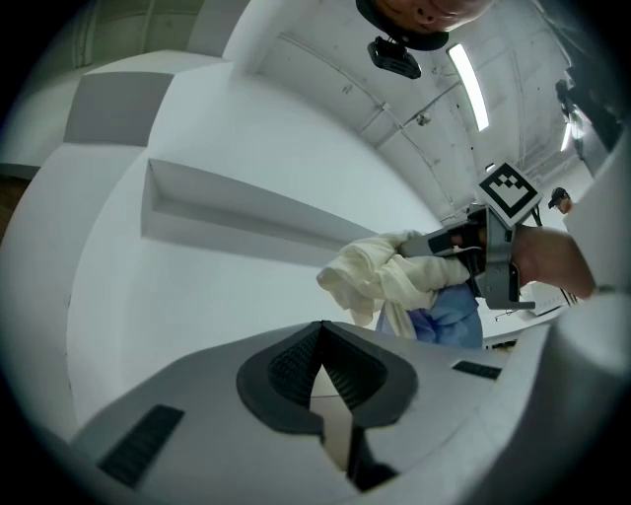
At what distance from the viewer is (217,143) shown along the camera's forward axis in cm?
34.9

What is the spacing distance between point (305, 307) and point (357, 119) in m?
2.00

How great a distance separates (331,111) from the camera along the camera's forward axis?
1309 millimetres

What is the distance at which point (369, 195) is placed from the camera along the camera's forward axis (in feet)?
2.63

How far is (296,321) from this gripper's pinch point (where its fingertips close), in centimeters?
40.0

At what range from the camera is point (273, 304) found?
17.27 inches

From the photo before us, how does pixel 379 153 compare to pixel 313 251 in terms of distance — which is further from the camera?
pixel 379 153

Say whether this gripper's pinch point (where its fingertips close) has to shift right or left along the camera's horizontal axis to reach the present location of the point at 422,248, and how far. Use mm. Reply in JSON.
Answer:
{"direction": "right", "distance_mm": 126}

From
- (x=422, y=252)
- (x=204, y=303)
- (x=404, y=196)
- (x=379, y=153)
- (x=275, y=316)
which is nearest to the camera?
(x=422, y=252)

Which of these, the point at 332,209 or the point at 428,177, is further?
the point at 428,177

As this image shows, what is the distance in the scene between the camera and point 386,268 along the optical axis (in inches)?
6.41

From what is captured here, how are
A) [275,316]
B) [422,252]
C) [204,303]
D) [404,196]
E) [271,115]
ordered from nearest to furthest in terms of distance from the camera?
[422,252], [204,303], [275,316], [271,115], [404,196]

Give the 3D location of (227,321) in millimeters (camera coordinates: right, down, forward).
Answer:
(-245, 195, 345)

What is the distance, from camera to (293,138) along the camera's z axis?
60.4 centimetres

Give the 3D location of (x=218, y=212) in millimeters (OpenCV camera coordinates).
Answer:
(-332, -124, 437)

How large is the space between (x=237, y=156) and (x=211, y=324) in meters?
0.48

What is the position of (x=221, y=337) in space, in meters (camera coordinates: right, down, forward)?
(-0.253, 0.233, 0.318)

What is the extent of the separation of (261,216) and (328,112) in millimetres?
1624

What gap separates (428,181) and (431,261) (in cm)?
304.6

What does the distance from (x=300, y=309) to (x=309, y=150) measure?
695 millimetres

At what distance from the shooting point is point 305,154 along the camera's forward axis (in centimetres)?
59.7

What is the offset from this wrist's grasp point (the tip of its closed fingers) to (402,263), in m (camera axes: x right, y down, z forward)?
(0.095, -0.036, 0.056)

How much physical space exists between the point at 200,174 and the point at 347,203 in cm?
53.5

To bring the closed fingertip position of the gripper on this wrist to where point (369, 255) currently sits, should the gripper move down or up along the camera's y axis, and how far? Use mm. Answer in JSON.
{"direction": "up", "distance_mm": 46}

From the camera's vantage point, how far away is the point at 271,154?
46.7cm

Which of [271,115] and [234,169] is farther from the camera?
[271,115]

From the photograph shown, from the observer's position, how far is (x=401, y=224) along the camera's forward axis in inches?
37.84
